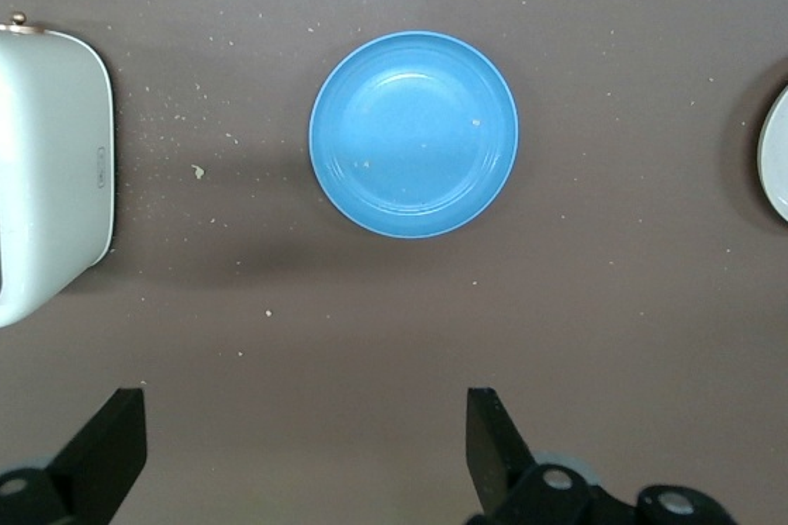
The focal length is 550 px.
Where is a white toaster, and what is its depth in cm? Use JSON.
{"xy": [42, 173], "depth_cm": 39.8}
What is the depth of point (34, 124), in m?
0.387
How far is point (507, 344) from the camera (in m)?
0.602
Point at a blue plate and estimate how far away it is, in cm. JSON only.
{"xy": [412, 133], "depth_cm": 53.4}
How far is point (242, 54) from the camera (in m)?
0.517
